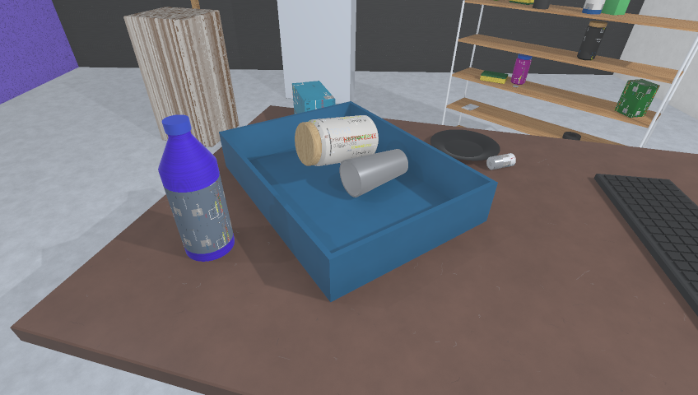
<question>how far is it the bottle at (x=195, y=192) to the jar at (x=335, y=139)
Roughly is fine.</question>
<answer>~24 cm</answer>
<question>From where this photo was taken, how far away is the battery at (x=500, y=161)? Roughly is fine.</question>
<answer>~72 cm</answer>
<question>Estimate the distance from the camera to the cup at (x=371, y=170). Roughly is fine.</question>
<answer>~61 cm</answer>
